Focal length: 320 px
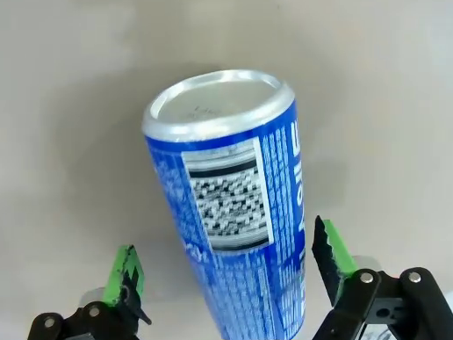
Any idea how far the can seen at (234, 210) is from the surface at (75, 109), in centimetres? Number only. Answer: 7.9
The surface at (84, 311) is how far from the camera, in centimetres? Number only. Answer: 9.1
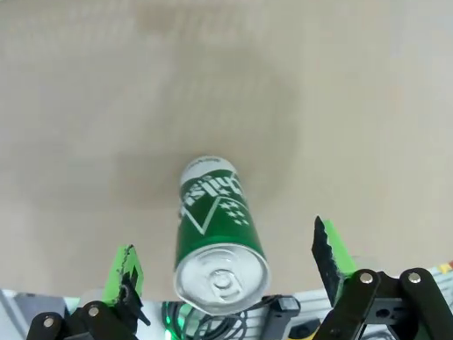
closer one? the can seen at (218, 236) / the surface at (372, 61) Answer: can seen at (218, 236)
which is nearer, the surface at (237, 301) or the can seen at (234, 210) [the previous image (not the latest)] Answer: can seen at (234, 210)
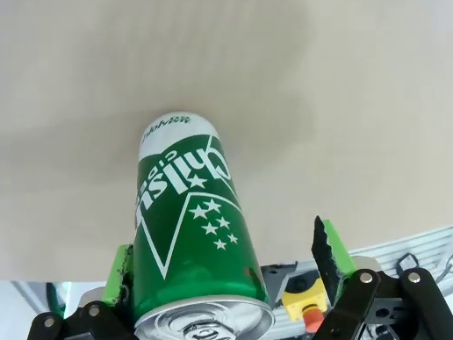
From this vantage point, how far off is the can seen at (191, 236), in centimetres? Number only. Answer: 11.4
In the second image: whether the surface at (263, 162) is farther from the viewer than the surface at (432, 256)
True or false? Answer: false
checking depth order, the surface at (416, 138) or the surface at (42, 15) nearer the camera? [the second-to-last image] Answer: surface at (42, 15)
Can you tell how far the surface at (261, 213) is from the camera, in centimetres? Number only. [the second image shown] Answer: 30.9
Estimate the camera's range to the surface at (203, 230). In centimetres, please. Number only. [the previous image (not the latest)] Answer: 17.1
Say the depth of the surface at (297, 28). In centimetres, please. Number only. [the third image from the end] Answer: 12.7
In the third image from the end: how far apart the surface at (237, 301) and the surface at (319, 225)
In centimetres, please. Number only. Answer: 5.4
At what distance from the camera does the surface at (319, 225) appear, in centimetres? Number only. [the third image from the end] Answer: 14.7
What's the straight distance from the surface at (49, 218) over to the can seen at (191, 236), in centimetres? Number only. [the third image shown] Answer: 18.1
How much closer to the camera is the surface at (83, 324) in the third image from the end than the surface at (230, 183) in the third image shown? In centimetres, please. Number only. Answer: 6.6
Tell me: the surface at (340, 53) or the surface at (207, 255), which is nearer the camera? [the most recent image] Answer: surface at (207, 255)
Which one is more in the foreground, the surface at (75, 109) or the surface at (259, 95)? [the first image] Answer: surface at (259, 95)
